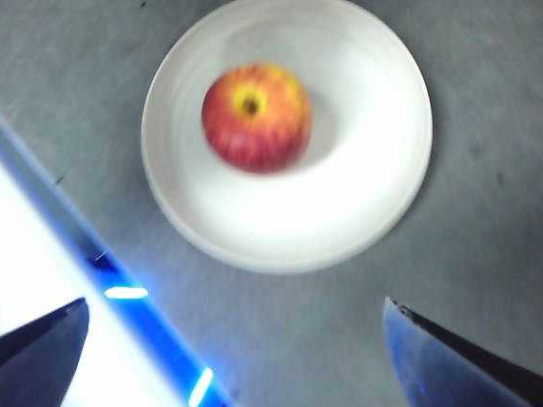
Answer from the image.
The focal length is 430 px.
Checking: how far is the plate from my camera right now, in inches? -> roughly 12.2 inches
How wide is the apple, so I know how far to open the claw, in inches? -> roughly 2.6 inches
